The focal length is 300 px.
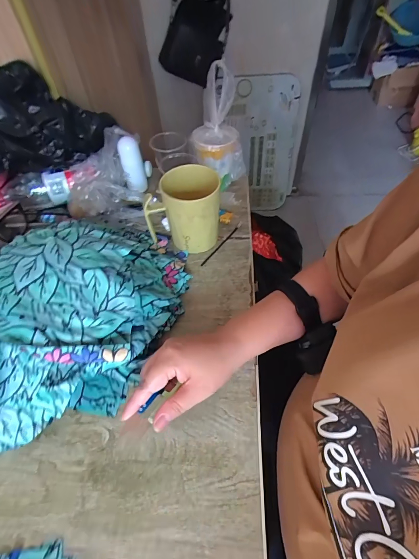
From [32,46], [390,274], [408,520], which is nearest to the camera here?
[408,520]

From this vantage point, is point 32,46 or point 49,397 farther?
point 32,46

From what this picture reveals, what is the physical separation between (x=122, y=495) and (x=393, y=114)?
285.9 cm

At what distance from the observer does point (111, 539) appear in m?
0.269

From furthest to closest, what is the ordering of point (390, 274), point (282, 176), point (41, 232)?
point (282, 176), point (41, 232), point (390, 274)

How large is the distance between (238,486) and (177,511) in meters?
0.062

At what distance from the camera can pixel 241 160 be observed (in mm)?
523

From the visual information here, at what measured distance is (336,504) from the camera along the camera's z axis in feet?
0.684

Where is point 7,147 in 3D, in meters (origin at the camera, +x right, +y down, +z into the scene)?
(-0.304, -0.199, 0.451)

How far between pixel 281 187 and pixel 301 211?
19.6 centimetres

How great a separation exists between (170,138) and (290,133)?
1073 millimetres

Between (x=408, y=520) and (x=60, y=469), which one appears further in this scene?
(x=60, y=469)

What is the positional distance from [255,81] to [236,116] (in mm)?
144

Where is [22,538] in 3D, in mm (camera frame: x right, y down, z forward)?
(-169, 234, 271)

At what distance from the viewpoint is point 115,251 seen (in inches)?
14.89

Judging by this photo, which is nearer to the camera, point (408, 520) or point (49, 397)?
point (408, 520)

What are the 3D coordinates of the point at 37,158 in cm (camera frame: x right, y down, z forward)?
(-26.8, -18.8, 46.6)

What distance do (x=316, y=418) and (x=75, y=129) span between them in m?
0.546

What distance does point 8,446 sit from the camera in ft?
1.013

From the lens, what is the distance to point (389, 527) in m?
0.182

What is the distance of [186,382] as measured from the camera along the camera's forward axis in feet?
0.980

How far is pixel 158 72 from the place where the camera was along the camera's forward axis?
3.387ft

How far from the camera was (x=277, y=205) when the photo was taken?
161.1cm
